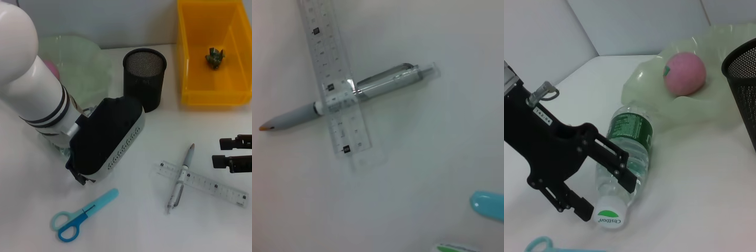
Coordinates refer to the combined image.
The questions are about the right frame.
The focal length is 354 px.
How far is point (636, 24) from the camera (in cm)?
76.0
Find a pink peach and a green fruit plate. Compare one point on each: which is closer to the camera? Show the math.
Pink peach: at (685, 73), depth: about 51.4 cm
Green fruit plate: at (694, 108), depth: about 43.7 cm
Depths: 43.7 < 51.4
Answer: green fruit plate
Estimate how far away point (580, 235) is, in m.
0.40
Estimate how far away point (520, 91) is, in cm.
32.6
